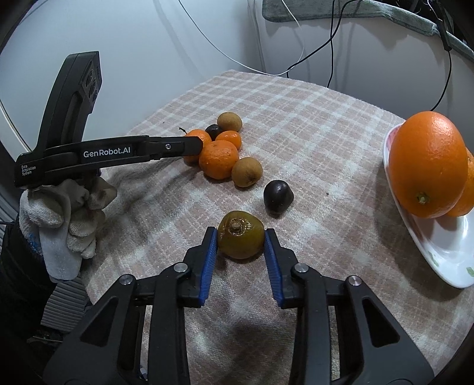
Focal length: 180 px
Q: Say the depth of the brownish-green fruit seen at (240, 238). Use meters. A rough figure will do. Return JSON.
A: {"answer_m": 0.11}
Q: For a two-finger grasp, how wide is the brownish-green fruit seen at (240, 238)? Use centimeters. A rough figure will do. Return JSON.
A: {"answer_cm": 3}
